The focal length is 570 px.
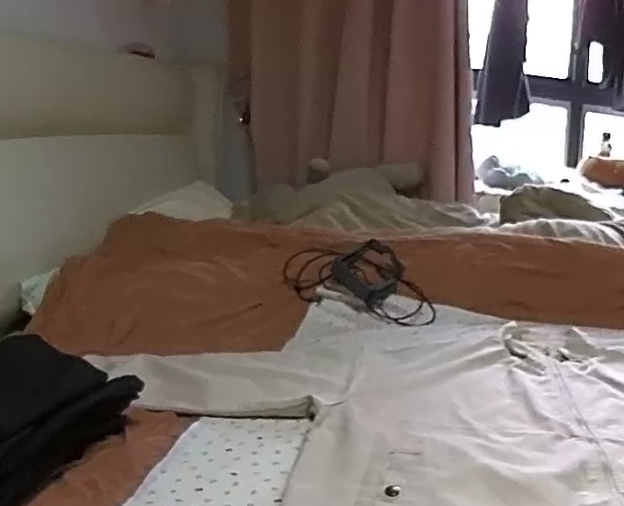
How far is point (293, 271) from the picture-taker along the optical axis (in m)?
1.181

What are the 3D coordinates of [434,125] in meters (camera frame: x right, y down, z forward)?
(0.409, -0.456, 1.911)

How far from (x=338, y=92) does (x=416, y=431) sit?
5.199 feet

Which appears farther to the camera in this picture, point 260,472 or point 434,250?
point 434,250

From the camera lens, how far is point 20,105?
1.122 metres

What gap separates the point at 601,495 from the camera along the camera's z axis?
460mm

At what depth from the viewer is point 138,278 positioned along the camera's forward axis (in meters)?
1.104

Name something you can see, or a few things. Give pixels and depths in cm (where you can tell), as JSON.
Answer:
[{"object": "tangled black cable", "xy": [358, 278]}, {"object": "cream jacket", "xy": [556, 457], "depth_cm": 54.2}]

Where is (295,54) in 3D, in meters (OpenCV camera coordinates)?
(-0.083, -0.745, 2.026)

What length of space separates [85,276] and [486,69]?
6.134 feet

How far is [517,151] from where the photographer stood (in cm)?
272.8

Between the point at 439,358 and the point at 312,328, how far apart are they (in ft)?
0.884

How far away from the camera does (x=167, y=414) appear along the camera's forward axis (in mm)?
685

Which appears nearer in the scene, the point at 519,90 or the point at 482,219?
the point at 482,219

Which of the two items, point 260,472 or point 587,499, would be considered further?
point 260,472

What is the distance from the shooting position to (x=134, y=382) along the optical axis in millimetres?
627

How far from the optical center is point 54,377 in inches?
22.94

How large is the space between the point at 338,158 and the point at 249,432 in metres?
1.523
